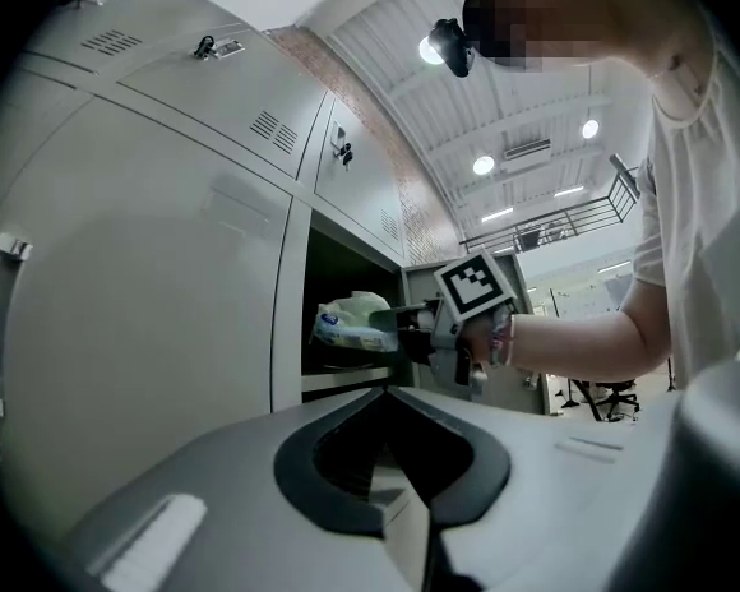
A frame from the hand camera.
Q1. Does the gap between the lens and the spot at 264,263 exceed 400 mm? Return JSON.
A1. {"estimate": false}

Q2. How much distance separates the camera from the packet? Use millimeters. Return JSON.
A2. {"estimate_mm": 301}

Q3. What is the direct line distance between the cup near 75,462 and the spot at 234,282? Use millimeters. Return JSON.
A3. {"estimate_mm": null}

